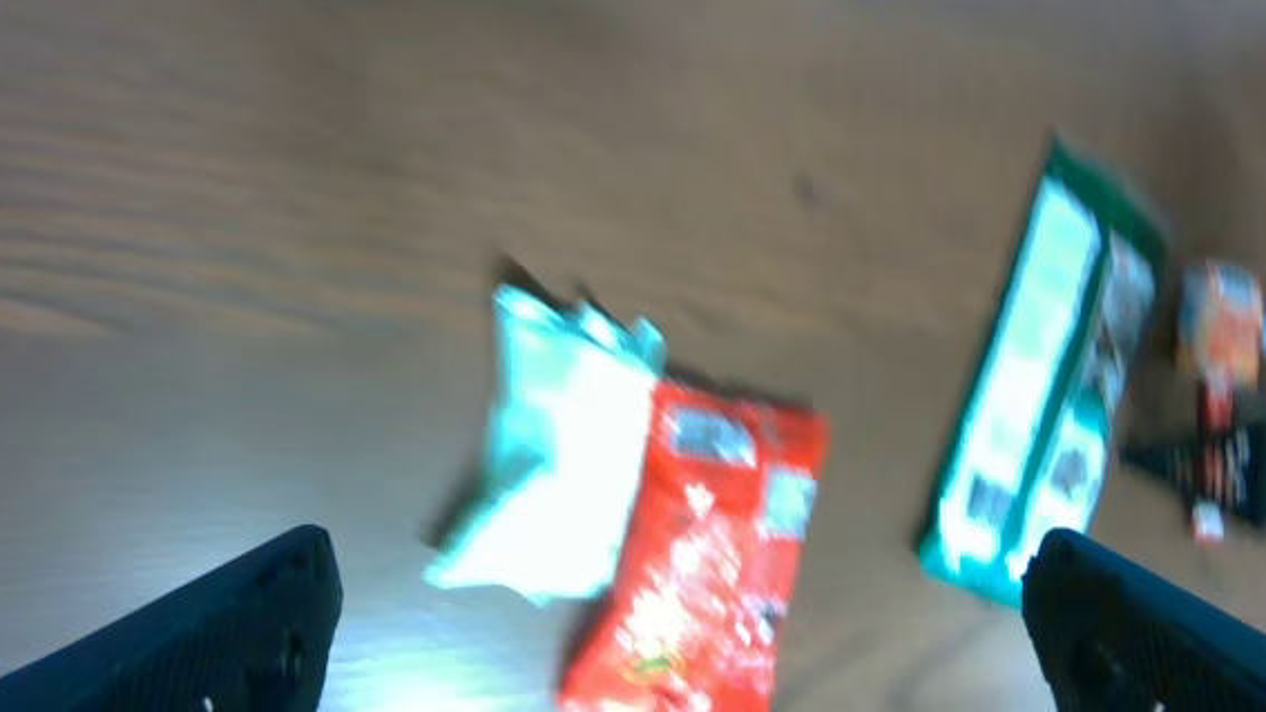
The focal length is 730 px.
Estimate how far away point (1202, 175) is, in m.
0.572
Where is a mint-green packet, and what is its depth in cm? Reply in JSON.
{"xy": [1019, 480], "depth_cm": 46.1}
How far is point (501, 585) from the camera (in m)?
0.333
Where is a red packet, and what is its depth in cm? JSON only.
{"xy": [682, 646], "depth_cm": 34.2}
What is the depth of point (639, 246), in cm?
36.5
